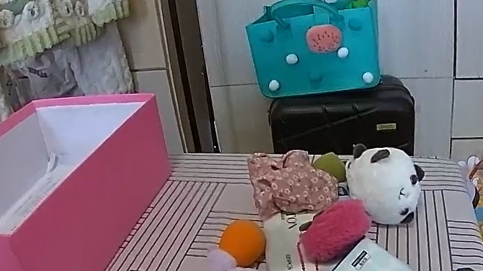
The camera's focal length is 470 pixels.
If fog creeps into the image from the top edge, which of the white panda plush or the red-pink pompom is swallowed first? Format: JSON
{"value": "the white panda plush"}

Starting at the middle of the photo, does the path to the white panda plush head towards or away from the right border? Format: JSON
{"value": "towards"}

Suppose you trimmed away the left half of the picture. Would most of the black suitcase seen at <332, 122> remain? Format: JSON
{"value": "yes"}

